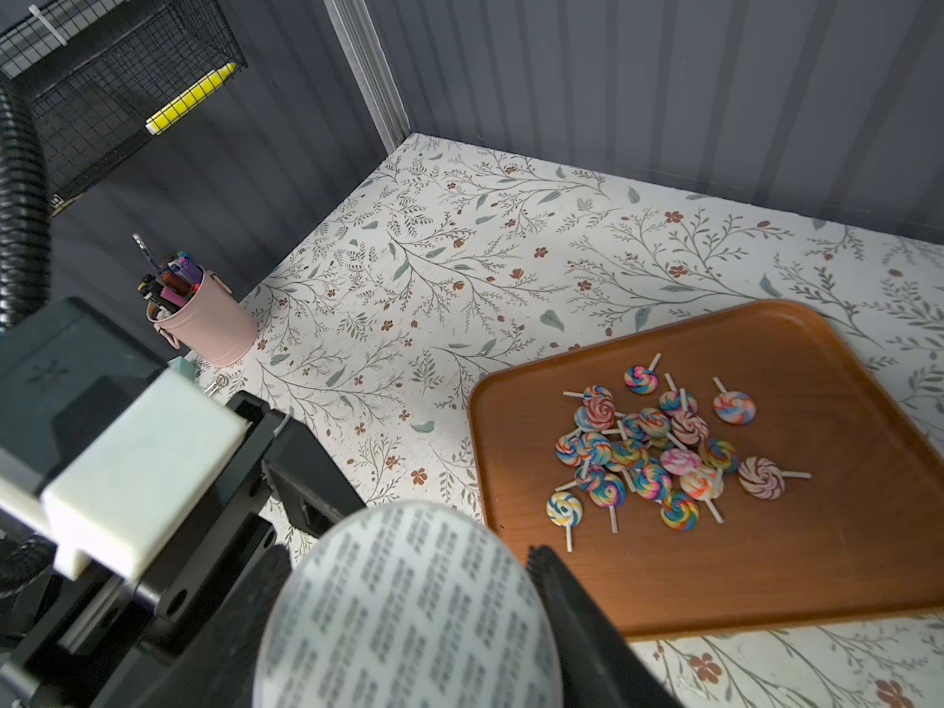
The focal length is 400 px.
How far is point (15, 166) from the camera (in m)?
0.107
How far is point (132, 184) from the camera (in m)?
0.572
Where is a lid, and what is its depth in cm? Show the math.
Position in the image: (413, 611)
Opposite edges: (275, 604), (542, 604)
Apparent size = 542 - 275 = 267 px
True size ≈ 4.6 cm
Depth = focal length × true size / apparent size = 400 × 4.6 / 267 = 6.9 cm
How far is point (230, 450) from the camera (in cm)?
8.6
